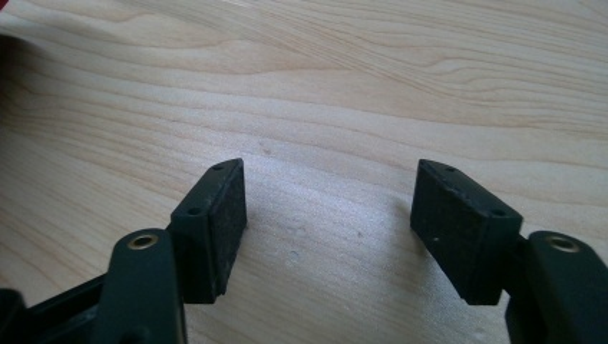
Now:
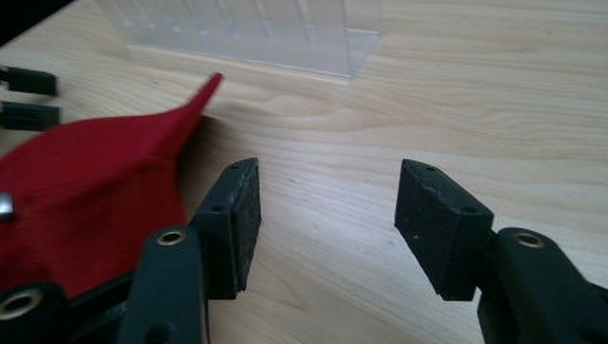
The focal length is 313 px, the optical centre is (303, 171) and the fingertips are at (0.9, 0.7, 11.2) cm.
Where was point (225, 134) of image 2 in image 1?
[43, 68]
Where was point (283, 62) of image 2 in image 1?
out of view
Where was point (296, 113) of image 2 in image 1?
[166, 44]
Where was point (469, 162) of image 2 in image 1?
[413, 128]
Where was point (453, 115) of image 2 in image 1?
[393, 60]
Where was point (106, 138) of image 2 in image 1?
out of view
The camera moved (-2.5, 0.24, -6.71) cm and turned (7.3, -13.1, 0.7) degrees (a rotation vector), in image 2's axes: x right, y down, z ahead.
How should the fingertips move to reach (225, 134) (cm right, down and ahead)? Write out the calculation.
Match in image 1: (43, 68)
Lens distortion: small
Corrected for the turn = (43, 68) rotated by (-7.3, 13.1, -0.7) degrees = (151, 124)
Parallax in x = 151 - 225 = -74 px
Pixels from centre = 151 - 303 = -152 px
Depth = (focal length × move right - pixels from centre × move ahead) / parallax = (313 × (-2.5) - (-152) × (-6.71)) / (-74) = (-782.5 - 1019.92) / (-74) = -1802.42 / (-74) = 24.4 cm
Right of the camera = (x - centre x) × depth / focal length = (225 - 303) × 24.4 / 313 = -6.1 cm
Down from the camera = (y - centre y) × depth / focal length = (134 - 171) × 24.4 / 313 = -2.9 cm
From the fingertips = (right, down, depth) - fingertips = (-6.1, -2.9, 24.4) - (0.9, 0.7, 11.2) = (-7.0, -3.6, 13.2) cm
Would closing now pinch that exact spot? no
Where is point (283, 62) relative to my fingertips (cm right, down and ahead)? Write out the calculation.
Match in image 1: out of view, so can't triangulate
Depth ≈ 27.0 cm
Right of the camera = (x - centre x) × depth / focal length = (283 - 303) × 27.0 / 313 = -1.7 cm
Down from the camera = (y - centre y) × depth / focal length = (62 - 171) × 27.0 / 313 = -9.4 cm
From the fingertips = (right, down, depth) - fingertips = (-1.7, -9.4, 27.0) - (0.9, 0.7, 11.2) = (-2.6, -10.1, 15.8) cm
Would closing now pinch that exact spot? no
